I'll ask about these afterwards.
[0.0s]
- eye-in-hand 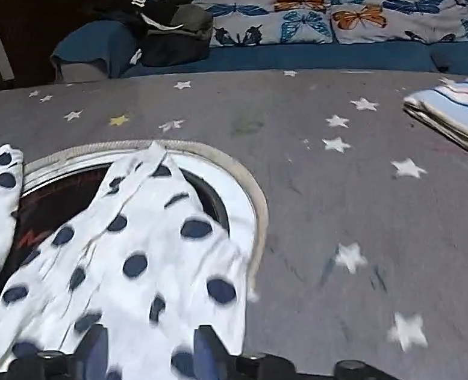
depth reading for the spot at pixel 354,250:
30 centimetres
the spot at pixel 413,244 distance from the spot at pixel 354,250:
4 centimetres
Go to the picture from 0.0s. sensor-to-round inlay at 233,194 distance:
36 centimetres
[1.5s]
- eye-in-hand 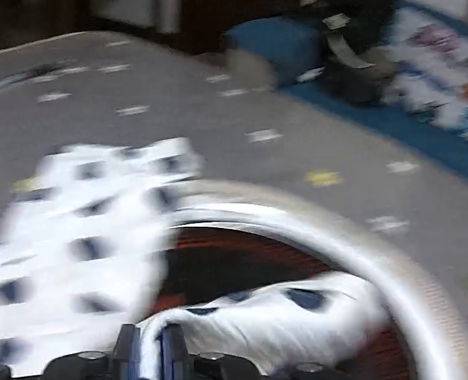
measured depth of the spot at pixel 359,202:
37 centimetres
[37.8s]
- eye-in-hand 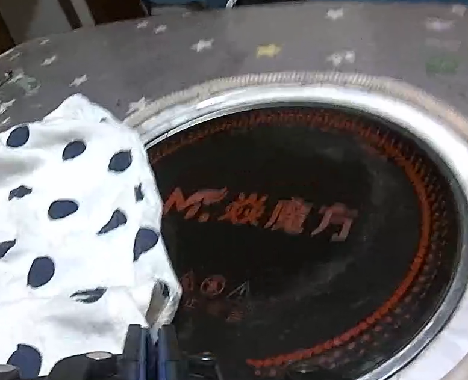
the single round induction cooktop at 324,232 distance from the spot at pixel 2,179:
24 centimetres
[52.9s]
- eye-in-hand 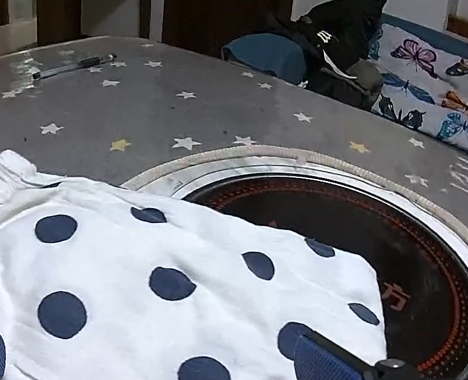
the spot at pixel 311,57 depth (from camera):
160 centimetres
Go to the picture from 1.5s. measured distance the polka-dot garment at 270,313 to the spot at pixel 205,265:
13 centimetres
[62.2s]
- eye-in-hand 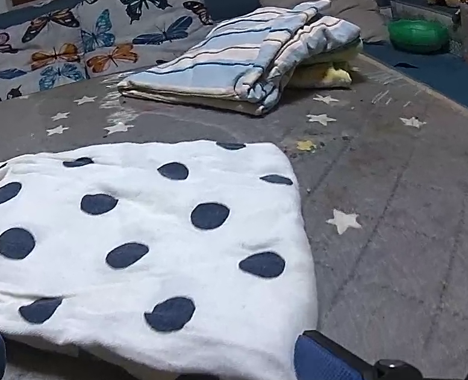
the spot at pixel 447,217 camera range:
27 centimetres
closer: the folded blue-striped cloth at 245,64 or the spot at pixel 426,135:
the spot at pixel 426,135
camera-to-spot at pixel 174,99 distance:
47 centimetres
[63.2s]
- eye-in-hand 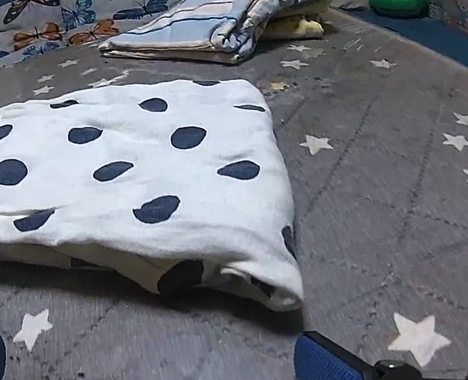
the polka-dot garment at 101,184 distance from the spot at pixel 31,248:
5 centimetres
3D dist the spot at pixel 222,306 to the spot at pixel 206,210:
4 centimetres
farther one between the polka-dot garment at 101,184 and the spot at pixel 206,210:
the polka-dot garment at 101,184
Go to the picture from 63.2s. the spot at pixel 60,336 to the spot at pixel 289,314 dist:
10 centimetres
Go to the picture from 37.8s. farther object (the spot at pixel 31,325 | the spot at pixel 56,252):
the spot at pixel 56,252
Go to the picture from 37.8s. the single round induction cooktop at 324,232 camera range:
23 centimetres
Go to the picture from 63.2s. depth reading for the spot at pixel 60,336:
18 centimetres
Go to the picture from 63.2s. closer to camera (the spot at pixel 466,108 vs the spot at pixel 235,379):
the spot at pixel 235,379
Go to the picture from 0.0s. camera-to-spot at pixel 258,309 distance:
26 centimetres
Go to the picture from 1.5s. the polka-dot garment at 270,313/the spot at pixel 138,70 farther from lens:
the spot at pixel 138,70
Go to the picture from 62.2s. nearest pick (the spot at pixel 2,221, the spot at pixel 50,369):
the spot at pixel 50,369
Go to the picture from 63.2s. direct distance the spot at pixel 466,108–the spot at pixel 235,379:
29 centimetres
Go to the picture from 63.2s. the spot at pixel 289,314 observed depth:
18 centimetres
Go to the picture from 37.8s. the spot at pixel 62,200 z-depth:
29 centimetres
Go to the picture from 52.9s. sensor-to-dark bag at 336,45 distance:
163 centimetres
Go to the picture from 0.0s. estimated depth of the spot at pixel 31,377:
8 centimetres
